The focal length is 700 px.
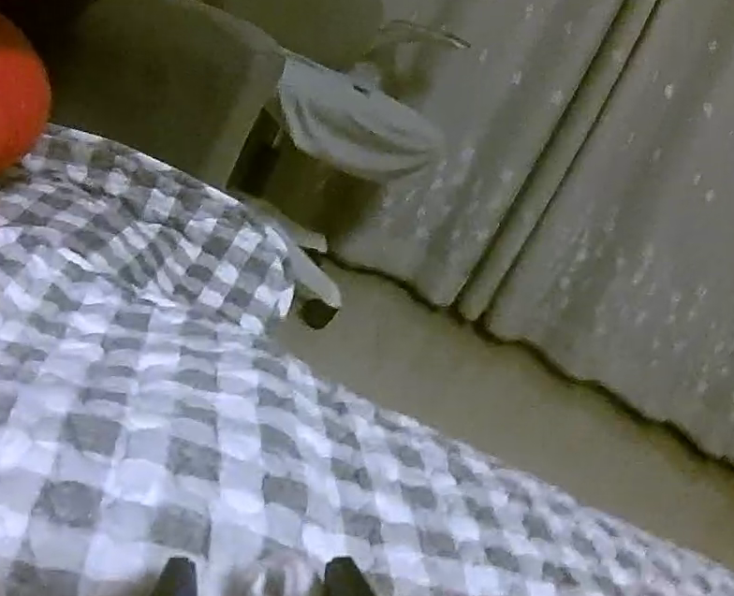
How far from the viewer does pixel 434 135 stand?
134.7cm

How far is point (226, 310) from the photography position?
0.45 m

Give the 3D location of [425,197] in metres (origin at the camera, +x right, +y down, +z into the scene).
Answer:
(0.149, -0.252, 1.752)

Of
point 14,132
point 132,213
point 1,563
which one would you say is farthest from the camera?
point 132,213

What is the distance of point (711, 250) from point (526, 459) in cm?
87.6

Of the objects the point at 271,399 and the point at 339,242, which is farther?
the point at 339,242

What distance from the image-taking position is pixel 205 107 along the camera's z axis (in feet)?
1.60

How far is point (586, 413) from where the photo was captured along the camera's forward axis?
5.925ft

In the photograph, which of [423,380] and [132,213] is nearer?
[132,213]

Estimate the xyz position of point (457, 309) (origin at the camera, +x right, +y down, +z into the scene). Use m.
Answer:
(0.240, 0.026, 1.860)

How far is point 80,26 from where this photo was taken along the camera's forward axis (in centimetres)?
42.8

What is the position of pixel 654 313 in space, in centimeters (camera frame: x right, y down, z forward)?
(79.3, 2.0, 181.9)

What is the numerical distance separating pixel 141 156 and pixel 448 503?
0.32 metres

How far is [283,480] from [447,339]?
152.1 centimetres

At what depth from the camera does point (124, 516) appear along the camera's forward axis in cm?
17.4

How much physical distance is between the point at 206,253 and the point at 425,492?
0.26 metres

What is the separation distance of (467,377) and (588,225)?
0.53 m

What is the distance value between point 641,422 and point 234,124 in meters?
1.81

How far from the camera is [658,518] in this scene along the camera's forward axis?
1.45 metres

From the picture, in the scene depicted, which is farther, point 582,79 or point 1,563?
point 582,79

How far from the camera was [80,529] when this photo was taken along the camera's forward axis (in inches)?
6.40

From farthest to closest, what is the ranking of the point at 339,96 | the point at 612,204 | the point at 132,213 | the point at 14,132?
the point at 612,204, the point at 339,96, the point at 132,213, the point at 14,132

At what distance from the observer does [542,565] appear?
0.904 feet
